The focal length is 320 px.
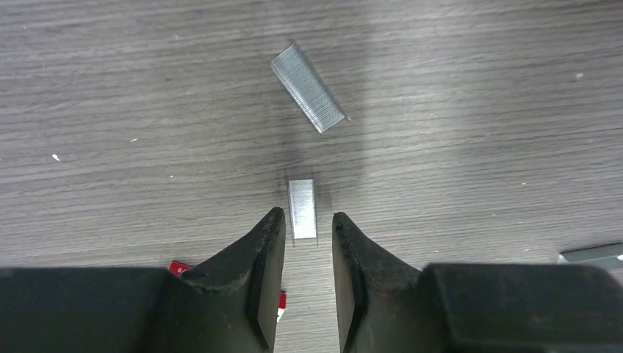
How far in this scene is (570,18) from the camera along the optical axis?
119mm

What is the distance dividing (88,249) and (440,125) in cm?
18.7

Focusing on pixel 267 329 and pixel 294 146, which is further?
pixel 294 146

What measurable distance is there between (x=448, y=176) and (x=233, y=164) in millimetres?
102

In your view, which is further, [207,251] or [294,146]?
[207,251]

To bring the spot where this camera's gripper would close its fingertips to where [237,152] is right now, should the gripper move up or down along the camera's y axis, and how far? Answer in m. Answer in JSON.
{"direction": "up", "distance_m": 0.029}

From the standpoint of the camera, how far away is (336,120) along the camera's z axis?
135mm

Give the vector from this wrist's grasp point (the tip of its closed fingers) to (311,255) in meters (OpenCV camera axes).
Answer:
(0.002, 0.025, 0.027)

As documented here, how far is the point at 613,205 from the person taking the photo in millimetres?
168

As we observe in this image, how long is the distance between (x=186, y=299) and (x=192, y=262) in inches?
5.72

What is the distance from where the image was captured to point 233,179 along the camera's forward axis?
0.148 m

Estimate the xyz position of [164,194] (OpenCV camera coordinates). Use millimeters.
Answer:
(-70, 8, 151)

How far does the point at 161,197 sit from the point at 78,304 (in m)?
0.129

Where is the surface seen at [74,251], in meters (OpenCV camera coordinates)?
(-0.126, 0.039, 0.167)

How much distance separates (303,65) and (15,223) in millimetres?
161

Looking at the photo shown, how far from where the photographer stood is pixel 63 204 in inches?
5.94

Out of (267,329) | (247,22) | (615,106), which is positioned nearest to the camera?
(267,329)

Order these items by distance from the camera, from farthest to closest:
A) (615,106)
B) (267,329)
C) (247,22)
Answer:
(615,106)
(247,22)
(267,329)

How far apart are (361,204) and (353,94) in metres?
0.056

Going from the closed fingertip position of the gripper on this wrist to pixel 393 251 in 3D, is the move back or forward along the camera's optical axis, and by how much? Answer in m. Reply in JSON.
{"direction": "forward", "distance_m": 0.028}

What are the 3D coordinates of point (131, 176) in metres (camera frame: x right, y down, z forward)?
(-0.082, -0.001, 0.145)

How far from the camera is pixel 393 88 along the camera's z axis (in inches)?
5.10

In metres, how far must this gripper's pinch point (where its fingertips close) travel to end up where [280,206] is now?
0.016

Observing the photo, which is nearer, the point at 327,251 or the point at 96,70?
the point at 96,70

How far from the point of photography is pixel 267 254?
0.091 m

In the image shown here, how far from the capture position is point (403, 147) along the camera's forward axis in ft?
0.472

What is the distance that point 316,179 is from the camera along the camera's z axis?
151 millimetres
